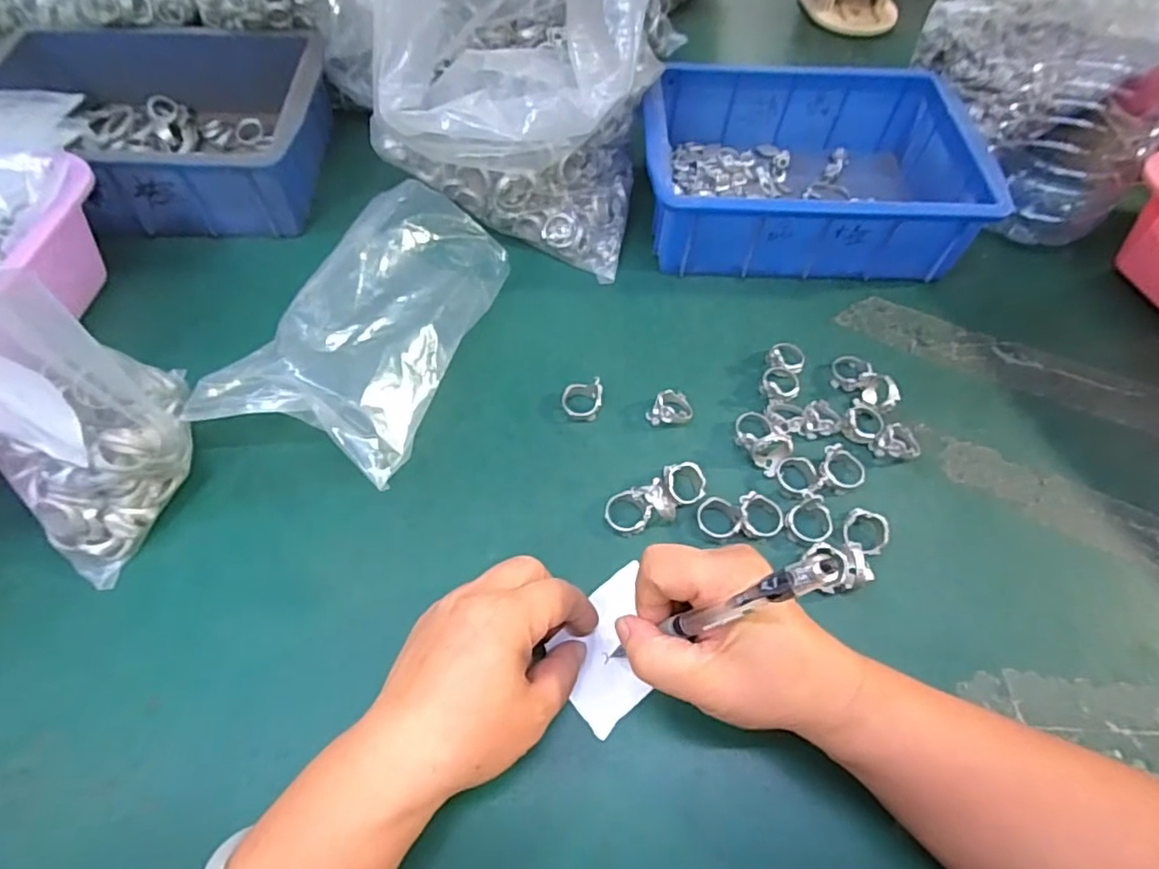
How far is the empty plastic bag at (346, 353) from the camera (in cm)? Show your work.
Endpoints: (183, 418), (504, 249)
Real size ≈ 22.7 cm
Size in pixels = √((504 - 183)² + (418 - 249)²) = 363 px
Focal length ≈ 600 px
Distance from the camera = focal length · real size / size in pixels = 600 · 22.7 / 363 = 37.5 cm
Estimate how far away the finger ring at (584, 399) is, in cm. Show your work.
Endpoints: (593, 378), (593, 419)
Real size ≈ 2.7 cm
Size in pixels = 419 - 378 = 41 px
Distance from the camera = focal length · real size / size in pixels = 600 · 2.7 / 41 = 39.5 cm
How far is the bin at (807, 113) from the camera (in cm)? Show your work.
Endpoints: (647, 175), (1006, 180)
Real size ≈ 28.2 cm
Size in pixels = √((1006 - 647)² + (180 - 175)²) = 359 px
Distance from the camera = focal length · real size / size in pixels = 600 · 28.2 / 359 = 47.1 cm
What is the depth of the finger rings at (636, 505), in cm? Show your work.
Endpoints: (605, 521), (669, 496)
Real size ≈ 3.9 cm
Size in pixels = √((669 - 605)² + (521 - 496)²) = 69 px
Distance from the camera = focal length · real size / size in pixels = 600 · 3.9 / 69 = 33.9 cm
